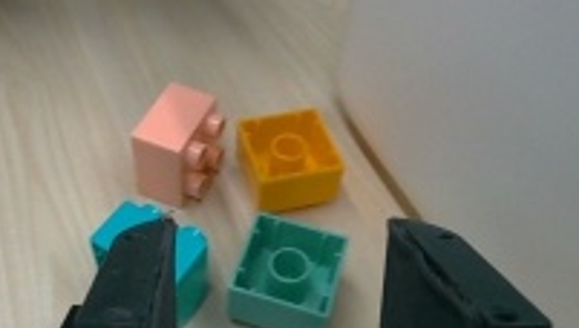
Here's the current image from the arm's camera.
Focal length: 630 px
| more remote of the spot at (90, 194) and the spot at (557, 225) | the spot at (90, 194) |
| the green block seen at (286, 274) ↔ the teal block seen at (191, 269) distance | 3cm |
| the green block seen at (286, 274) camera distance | 20cm |
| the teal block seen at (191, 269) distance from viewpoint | 19cm |
